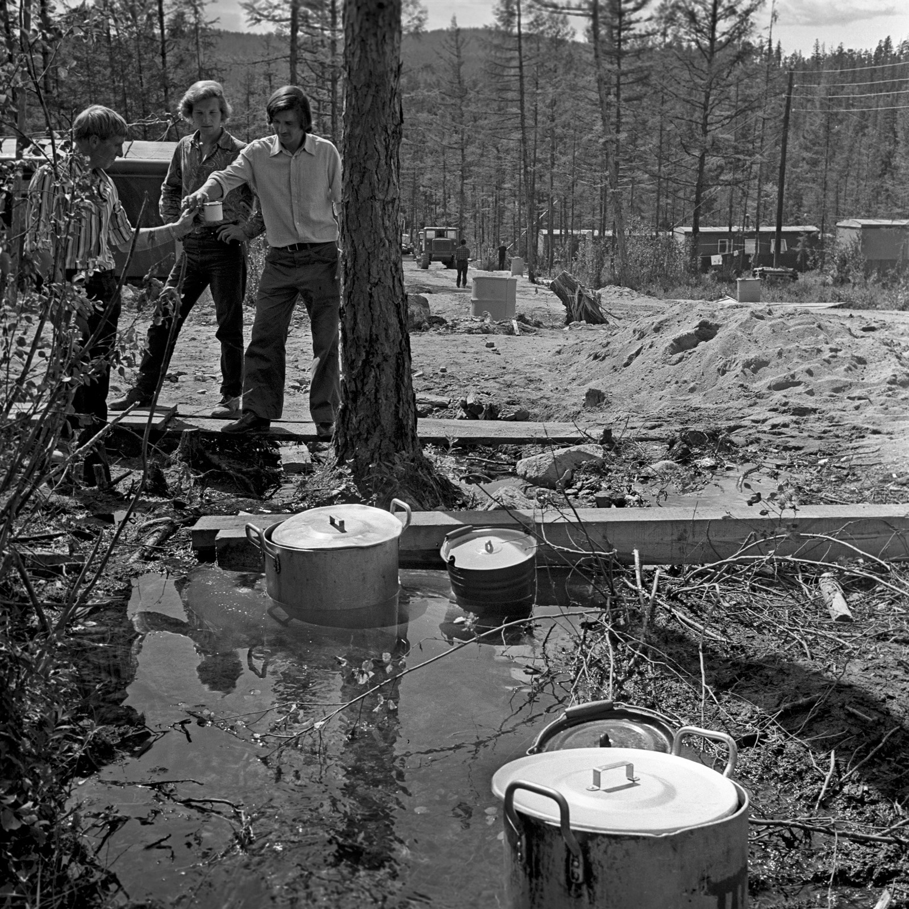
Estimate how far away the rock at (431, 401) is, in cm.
828.9
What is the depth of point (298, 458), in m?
5.949
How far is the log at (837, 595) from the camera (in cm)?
394.5
